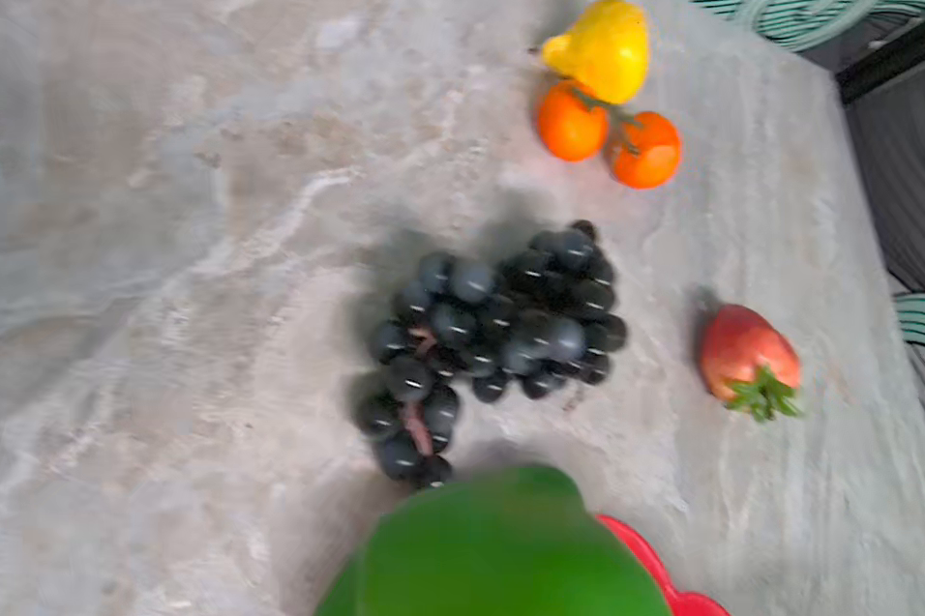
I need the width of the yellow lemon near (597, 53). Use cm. 5.1
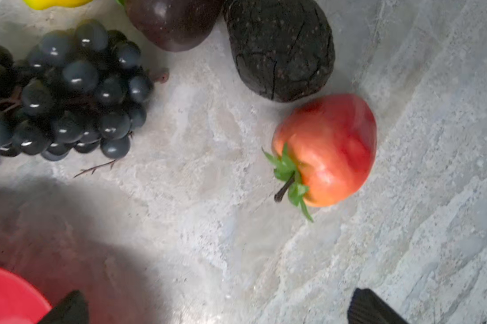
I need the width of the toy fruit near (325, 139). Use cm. 6.8
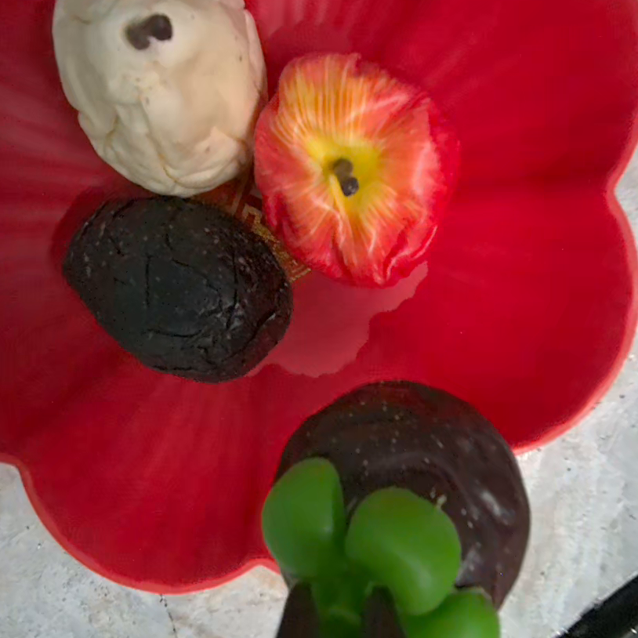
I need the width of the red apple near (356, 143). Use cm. 5.9
